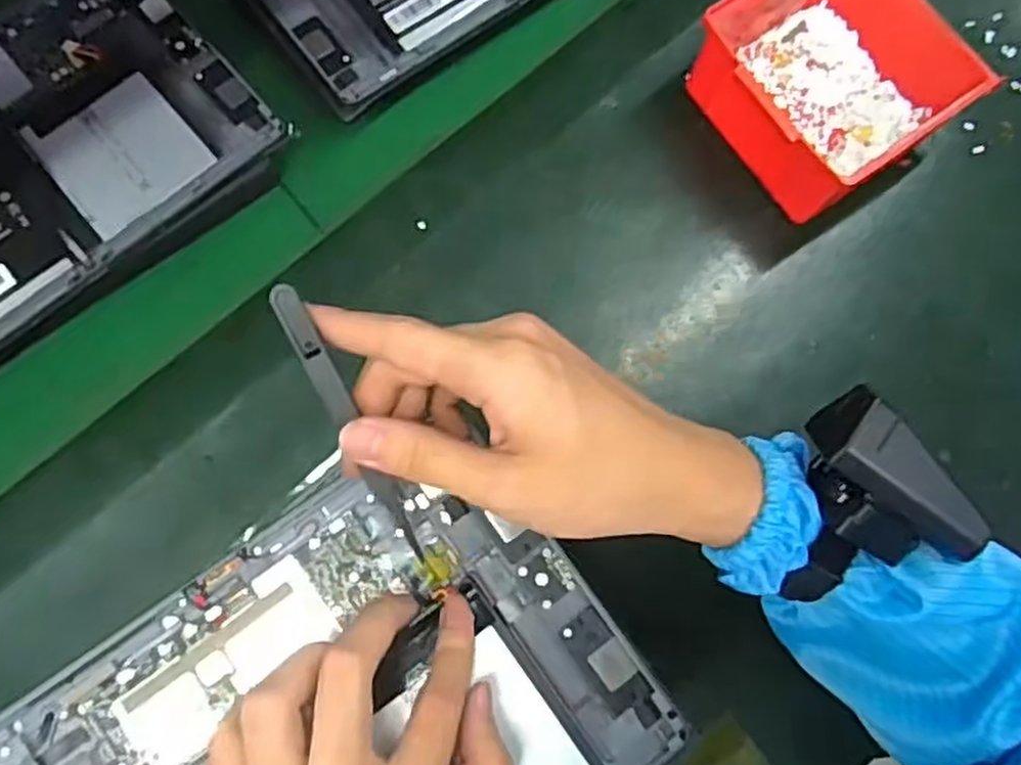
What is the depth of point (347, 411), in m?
0.285
